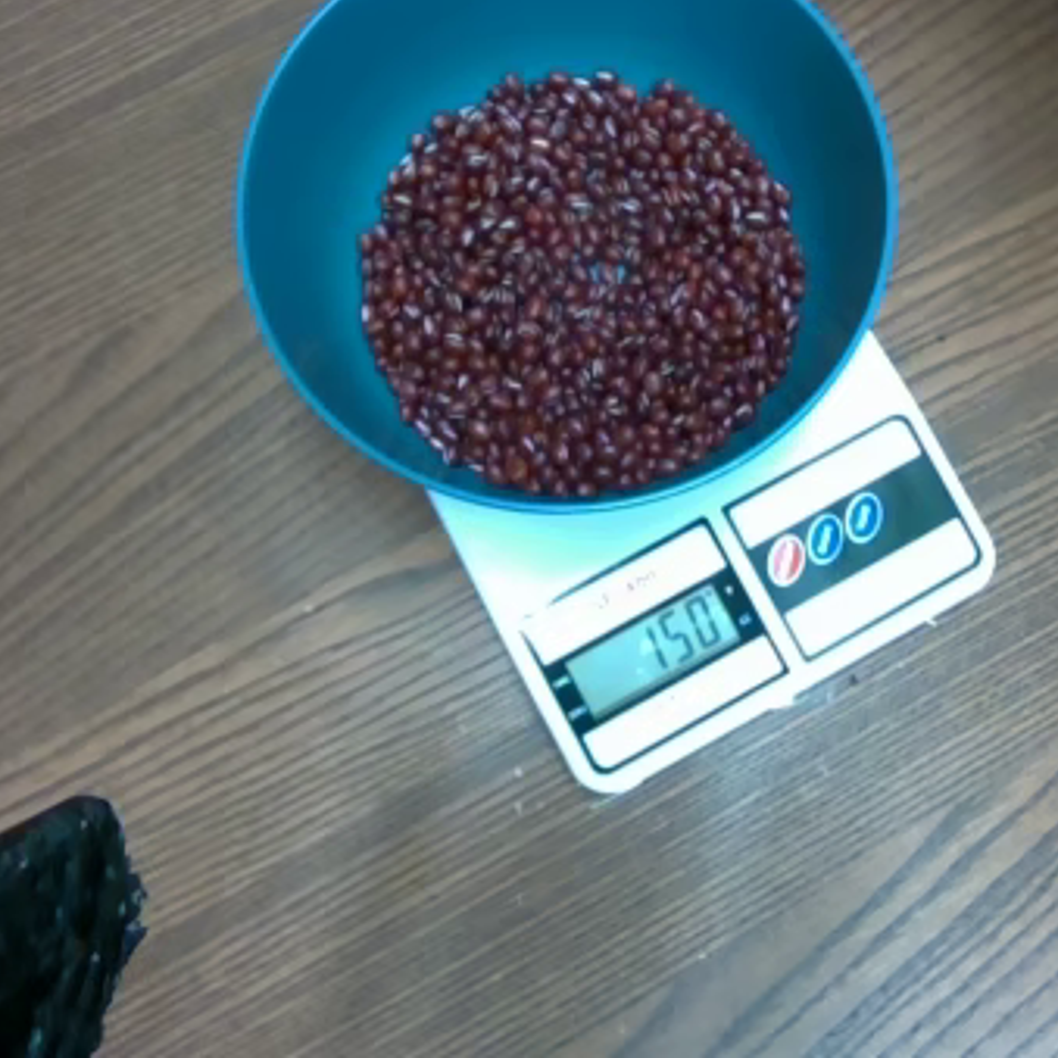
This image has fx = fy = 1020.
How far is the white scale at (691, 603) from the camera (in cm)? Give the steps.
Real span: about 15.2 cm
Edge pixels: (512, 651), (934, 441)
Span in the image = sqrt((934 - 512)^2 + (651 - 441)^2) = 471 px
Depth = focal length * real span / span in the image = 1020 * 15.2 / 471 = 32.9 cm
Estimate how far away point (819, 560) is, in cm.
32.5
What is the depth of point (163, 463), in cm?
34.8
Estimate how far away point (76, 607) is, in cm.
33.7
